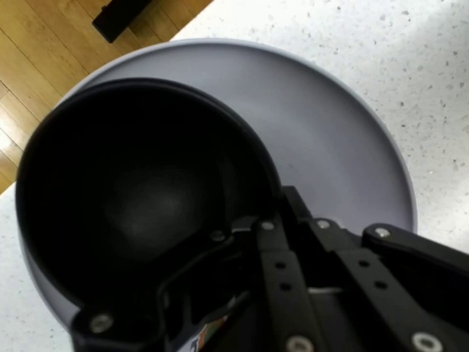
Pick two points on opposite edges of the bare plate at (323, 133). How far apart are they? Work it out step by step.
True span ≈ 18.7 cm
Opposite edges: (130, 54), (411, 185)
Span in the image = √((411 − 130)² + (185 − 54)²) = 310 px
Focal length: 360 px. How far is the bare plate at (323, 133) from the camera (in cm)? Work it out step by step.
Distance from the camera = focal length × true span / span in the image = 360 × 18.7 / 310 = 21.7 cm
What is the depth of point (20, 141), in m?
1.197
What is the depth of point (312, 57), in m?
0.216
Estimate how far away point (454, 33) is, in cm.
20.5
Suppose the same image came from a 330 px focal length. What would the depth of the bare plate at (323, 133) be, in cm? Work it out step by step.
Distance from the camera = focal length × true span / span in the image = 330 × 18.7 / 310 = 19.9 cm
